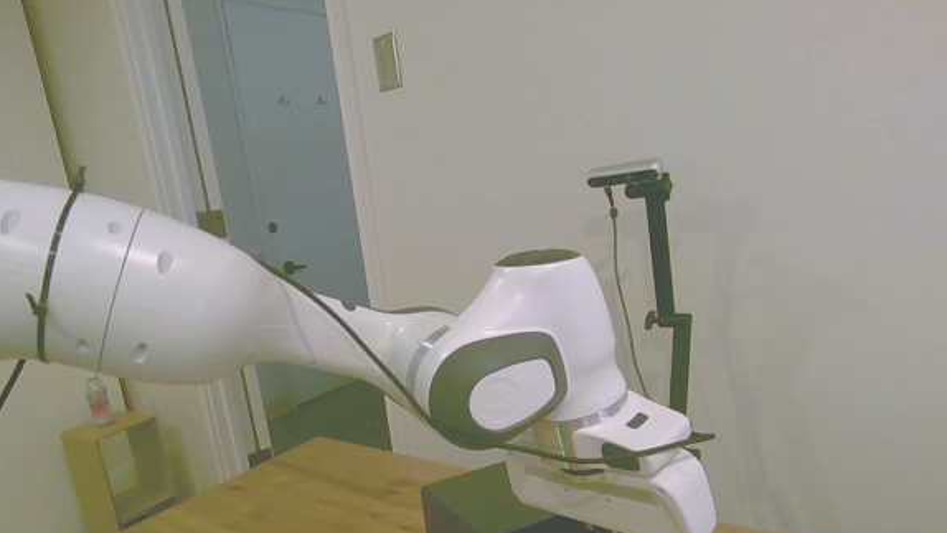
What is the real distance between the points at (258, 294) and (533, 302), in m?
0.20
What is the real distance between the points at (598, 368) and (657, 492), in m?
0.11
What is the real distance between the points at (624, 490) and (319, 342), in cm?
28.1
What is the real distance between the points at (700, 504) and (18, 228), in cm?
49.2
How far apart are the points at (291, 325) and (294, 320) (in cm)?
0.5
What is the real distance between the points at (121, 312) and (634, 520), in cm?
42.1
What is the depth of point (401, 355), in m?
0.53
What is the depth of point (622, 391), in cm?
52.5
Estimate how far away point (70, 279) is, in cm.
35.9
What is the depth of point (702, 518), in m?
0.50
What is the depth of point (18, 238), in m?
0.35
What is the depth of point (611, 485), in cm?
54.9
